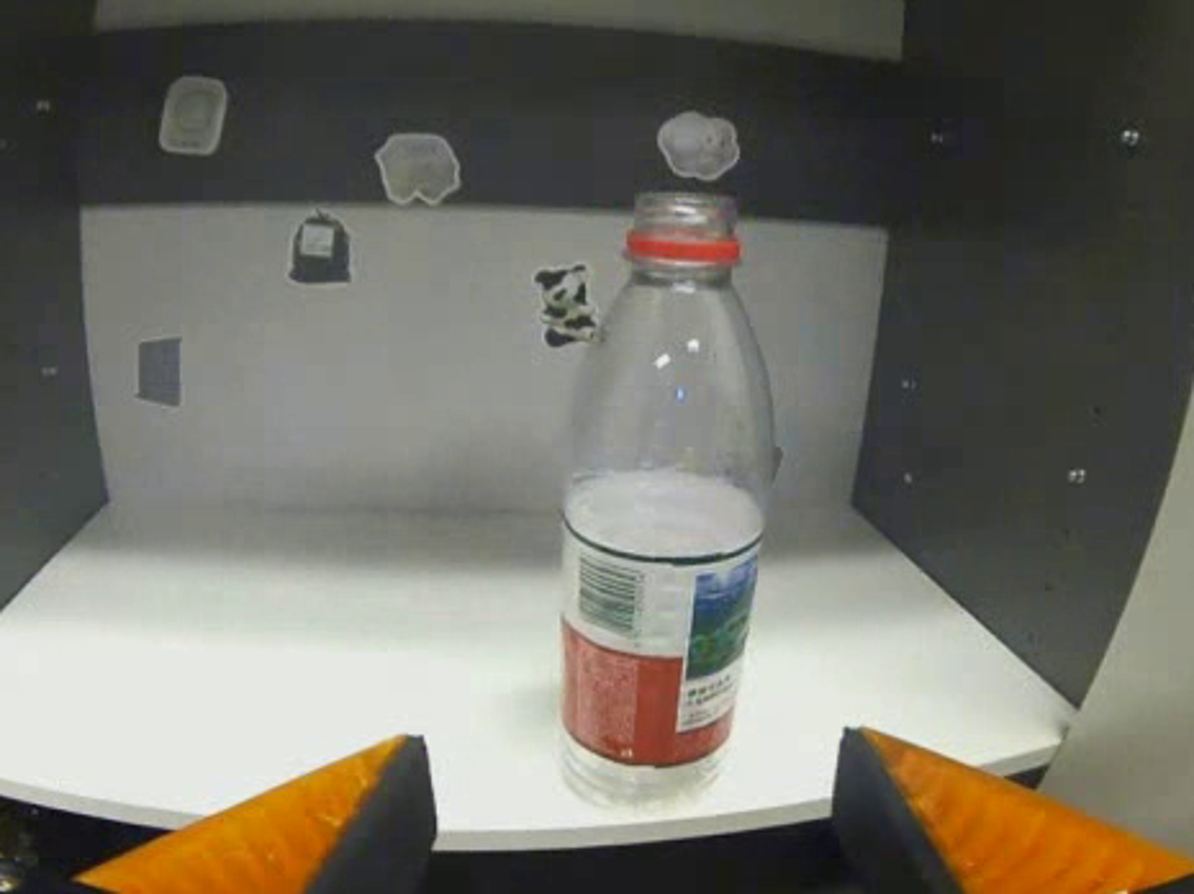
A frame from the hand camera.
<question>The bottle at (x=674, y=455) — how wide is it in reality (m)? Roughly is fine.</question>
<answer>0.05</answer>
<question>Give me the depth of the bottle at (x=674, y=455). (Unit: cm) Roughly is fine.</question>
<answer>21</answer>
